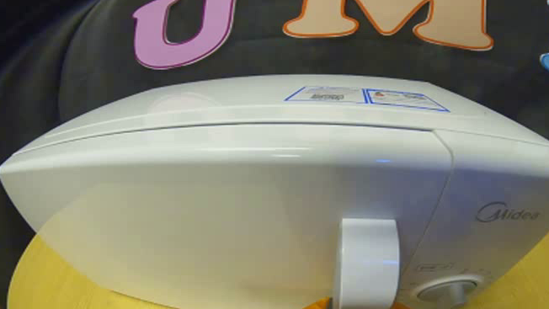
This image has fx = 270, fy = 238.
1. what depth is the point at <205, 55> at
Approx. 50.0 cm.
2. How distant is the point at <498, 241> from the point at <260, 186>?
Approx. 12.0 cm.
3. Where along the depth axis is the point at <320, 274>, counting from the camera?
Approx. 13.0 cm.
